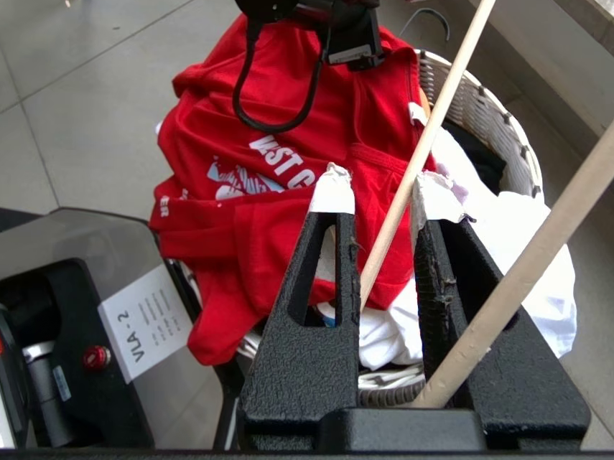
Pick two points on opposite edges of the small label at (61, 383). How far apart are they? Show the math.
Real size ≈ 4.2 cm
Endpoints: (56, 366), (67, 399)
Apparent size = sqrt((67 - 56)^2 + (399 - 366)^2) = 35 px
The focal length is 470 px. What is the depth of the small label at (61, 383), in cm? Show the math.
Distance = focal length * real size / apparent size = 470 * 4.2 / 35 = 56.4 cm
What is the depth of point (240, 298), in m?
0.42
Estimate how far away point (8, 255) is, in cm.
60.7
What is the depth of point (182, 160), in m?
0.46
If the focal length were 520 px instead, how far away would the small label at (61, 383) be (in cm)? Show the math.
Distance = focal length * real size / apparent size = 520 * 4.2 / 35 = 62.4 cm
